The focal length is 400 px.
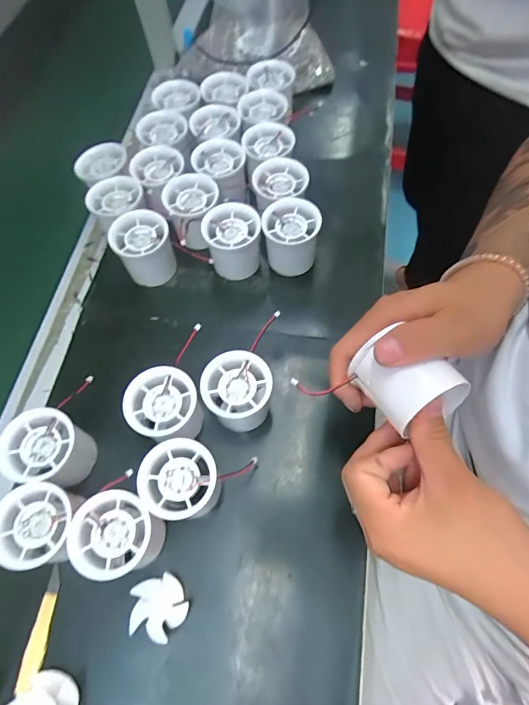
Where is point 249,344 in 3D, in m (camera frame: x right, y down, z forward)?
(-0.015, -0.007, 0.402)

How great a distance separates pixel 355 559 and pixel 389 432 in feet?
0.418

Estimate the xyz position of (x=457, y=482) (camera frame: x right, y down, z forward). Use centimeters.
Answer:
(10.8, 7.4, 21.9)

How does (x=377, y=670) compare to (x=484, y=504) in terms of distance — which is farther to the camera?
(x=377, y=670)

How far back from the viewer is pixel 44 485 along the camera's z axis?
0.289m

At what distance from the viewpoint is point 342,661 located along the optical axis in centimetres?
28.1

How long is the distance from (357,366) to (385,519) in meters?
0.093

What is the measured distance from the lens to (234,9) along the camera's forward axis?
0.533 m

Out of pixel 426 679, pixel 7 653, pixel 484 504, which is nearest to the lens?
pixel 484 504

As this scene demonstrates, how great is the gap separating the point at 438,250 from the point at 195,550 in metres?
0.723

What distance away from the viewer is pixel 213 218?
1.308 ft

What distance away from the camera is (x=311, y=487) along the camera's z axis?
13.38 inches

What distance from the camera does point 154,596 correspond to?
11.32 inches

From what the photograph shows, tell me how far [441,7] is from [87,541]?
0.728 meters

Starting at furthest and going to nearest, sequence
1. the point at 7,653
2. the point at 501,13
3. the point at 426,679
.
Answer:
the point at 501,13 → the point at 426,679 → the point at 7,653

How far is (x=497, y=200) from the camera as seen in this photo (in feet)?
1.173

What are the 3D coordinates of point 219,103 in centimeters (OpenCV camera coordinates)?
(-5.2, -28.4, 47.9)

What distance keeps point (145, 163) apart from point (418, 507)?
419 mm

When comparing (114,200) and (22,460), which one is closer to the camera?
(22,460)

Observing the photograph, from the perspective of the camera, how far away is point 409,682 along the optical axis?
38.4 cm

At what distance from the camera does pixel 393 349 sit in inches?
9.00

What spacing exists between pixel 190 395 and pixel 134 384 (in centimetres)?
4.5
